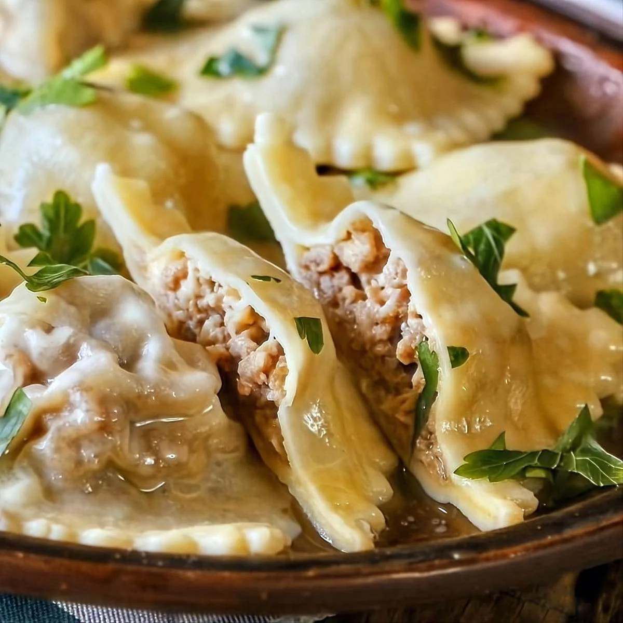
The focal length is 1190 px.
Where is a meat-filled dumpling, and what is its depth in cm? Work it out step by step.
Location: (261, 361)
Endpoints: (106, 165), (383, 526)
Span in pixels = √((383 − 106)² + (526 − 165)²) = 455 px
Physical span ≈ 5.9 cm
Distance = focal length × physical span / span in pixels = 1190 × 5.9 / 455 = 15.4 cm
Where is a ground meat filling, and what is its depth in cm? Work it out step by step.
Location: (371, 324)
Endpoints: (348, 232), (407, 458)
Span in pixels = √((407 − 348)² + (458 − 232)²) = 234 px
Physical span ≈ 3.2 cm
Distance = focal length × physical span / span in pixels = 1190 × 3.2 / 234 = 16.3 cm
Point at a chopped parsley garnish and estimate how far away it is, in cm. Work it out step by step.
Location: (66, 239)
Endpoints: (27, 223), (119, 270)
Span in pixels = √((119 − 27)² + (270 − 223)²) = 103 px
Physical span ≈ 1.6 cm
Distance = focal length × physical span / span in pixels = 1190 × 1.6 / 103 = 18.5 cm
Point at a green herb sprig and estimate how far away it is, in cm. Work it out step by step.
Location: (429, 387)
Endpoints: (412, 446), (427, 342)
Span in pixels = √((427 − 412)² + (446 − 342)²) = 105 px
Physical span ≈ 1.4 cm
Distance = focal length × physical span / span in pixels = 1190 × 1.4 / 105 = 15.9 cm
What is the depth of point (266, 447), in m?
0.154
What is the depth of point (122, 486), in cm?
14.3
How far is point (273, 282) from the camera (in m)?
0.153
